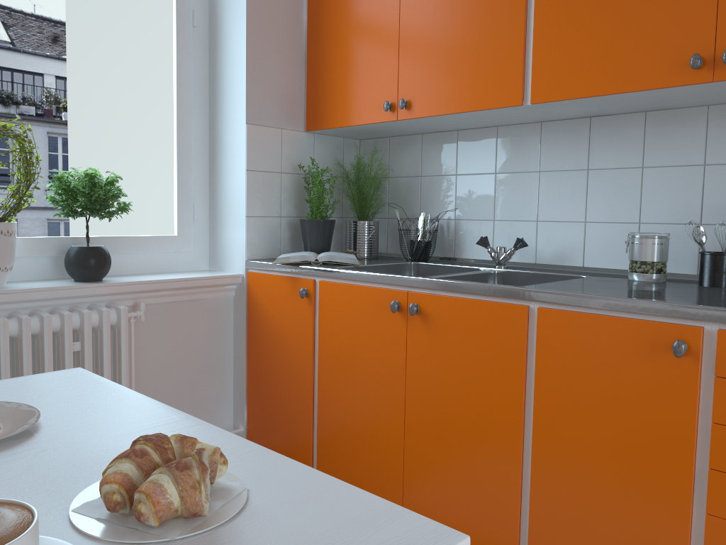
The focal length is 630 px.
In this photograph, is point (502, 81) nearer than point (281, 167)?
Yes

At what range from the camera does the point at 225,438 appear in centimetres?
79

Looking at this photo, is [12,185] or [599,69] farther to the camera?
[12,185]

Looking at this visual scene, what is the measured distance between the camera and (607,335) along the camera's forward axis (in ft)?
5.07

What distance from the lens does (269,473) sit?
69cm

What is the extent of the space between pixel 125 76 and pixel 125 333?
999 mm

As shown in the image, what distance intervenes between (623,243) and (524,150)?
1.69 ft

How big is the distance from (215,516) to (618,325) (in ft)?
4.04

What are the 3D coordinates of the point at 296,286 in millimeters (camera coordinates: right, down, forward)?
(-181, 78, 2361)

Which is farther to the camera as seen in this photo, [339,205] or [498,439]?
[339,205]

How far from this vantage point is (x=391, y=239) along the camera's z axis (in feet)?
9.51

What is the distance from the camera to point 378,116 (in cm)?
245

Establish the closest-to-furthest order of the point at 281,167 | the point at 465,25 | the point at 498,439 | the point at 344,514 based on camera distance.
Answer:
1. the point at 344,514
2. the point at 498,439
3. the point at 465,25
4. the point at 281,167

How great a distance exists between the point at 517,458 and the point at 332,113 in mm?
1558

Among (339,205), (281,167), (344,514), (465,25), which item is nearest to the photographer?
(344,514)

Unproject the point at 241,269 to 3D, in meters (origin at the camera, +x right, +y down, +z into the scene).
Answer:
(-0.42, 0.02, 2.60)

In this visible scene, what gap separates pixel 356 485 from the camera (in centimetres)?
218

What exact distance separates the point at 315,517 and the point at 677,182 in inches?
74.5

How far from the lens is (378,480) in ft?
6.91

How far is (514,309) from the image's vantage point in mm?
1723

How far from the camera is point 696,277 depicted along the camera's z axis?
200 centimetres

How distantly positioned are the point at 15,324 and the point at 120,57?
3.58ft

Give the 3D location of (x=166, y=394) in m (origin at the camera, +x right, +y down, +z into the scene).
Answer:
(-0.69, 0.50, 2.45)
